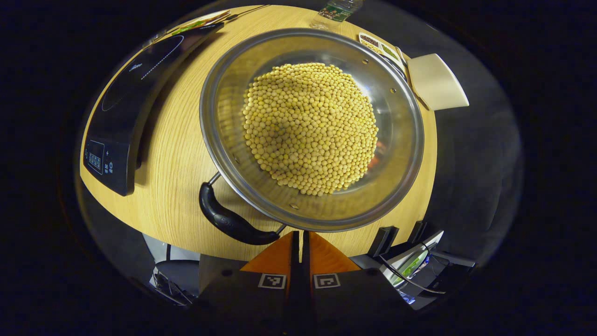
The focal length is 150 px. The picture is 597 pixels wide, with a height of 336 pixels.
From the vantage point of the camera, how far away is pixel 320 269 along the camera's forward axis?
2.89 inches

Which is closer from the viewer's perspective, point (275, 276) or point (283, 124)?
point (275, 276)

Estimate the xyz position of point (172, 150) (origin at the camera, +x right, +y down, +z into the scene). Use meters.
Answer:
(-0.162, -0.032, 0.141)

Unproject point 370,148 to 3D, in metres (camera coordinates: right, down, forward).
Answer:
(0.122, -0.044, 0.226)

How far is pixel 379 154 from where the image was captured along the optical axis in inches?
9.03

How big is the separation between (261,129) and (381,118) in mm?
210

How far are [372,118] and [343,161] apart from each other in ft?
0.363

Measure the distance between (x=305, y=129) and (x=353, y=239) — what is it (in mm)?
233

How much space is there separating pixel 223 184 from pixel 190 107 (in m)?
0.126

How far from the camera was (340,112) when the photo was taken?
20.6 centimetres

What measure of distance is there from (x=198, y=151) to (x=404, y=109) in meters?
0.333

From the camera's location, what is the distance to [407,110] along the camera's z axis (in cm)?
19.2

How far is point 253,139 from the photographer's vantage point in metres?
0.175

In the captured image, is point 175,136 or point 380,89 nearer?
point 175,136

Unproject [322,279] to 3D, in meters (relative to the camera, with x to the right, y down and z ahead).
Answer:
(0.013, 0.067, 0.061)

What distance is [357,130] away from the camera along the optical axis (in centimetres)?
21.7

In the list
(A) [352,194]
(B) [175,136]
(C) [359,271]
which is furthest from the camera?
(A) [352,194]

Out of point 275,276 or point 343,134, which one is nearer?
point 275,276

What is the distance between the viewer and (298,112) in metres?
0.189

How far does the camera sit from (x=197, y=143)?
15.2cm

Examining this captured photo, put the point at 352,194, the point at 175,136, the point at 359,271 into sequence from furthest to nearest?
the point at 352,194
the point at 175,136
the point at 359,271

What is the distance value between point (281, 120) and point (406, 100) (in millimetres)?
226

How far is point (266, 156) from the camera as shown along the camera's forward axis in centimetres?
18.2
